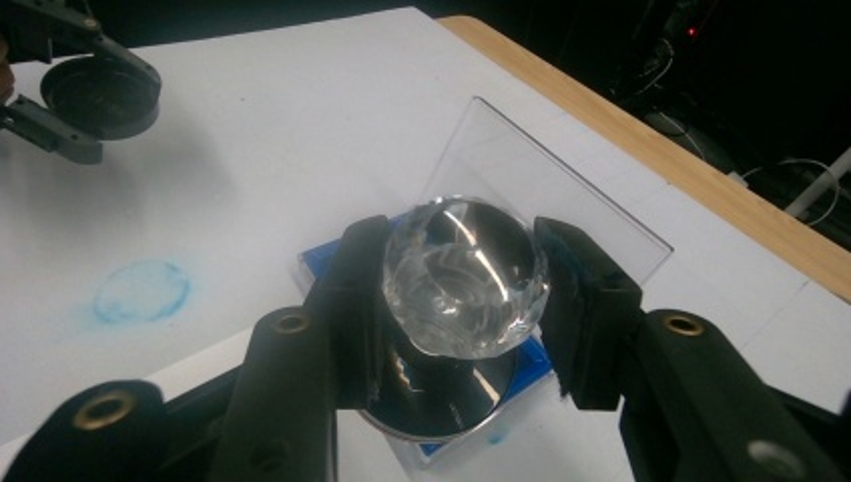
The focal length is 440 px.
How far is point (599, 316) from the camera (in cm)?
7.6
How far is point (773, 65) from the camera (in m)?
1.474
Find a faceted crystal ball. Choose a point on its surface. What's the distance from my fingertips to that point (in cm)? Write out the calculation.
Where the fingertips would meet: at (459, 266), depth ≈ 11.2 cm
Faceted crystal ball: at (464, 286), depth ≈ 9.1 cm
Ahead = object depth - fingertip depth = 9.1 - 11.2 = -2.1 cm
Right of the fingertips ≈ -0.1 cm
Down from the fingertips ≈ 0.3 cm
Total distance = sqrt(ahead^2 + right^2 + down^2) = sqrt((-2.1)^2 + (-0.1)^2 + 0.3^2) = 2.1 cm
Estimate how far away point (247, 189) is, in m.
0.311
